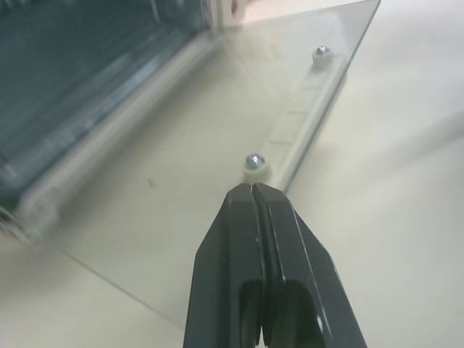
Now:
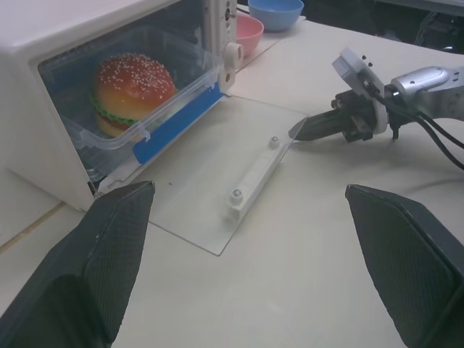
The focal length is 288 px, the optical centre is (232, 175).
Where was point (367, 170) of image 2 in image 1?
[456, 144]
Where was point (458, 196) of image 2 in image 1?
out of view
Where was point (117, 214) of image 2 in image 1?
on the gripper
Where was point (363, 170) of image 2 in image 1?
[449, 144]
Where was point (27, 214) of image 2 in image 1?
out of view
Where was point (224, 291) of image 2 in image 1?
out of view
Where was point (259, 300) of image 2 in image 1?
out of view
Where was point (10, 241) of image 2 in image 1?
out of view
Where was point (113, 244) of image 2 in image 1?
on the gripper
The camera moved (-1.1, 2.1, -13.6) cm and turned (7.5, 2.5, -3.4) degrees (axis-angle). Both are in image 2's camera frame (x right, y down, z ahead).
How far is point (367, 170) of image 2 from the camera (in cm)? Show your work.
Match in image 1: (456, 144)
Lens distortion: too large to triangulate
Depth ≈ 35.3 cm
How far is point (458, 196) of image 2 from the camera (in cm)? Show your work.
Match in image 1: out of view, so can't triangulate
Depth ≈ 32.1 cm
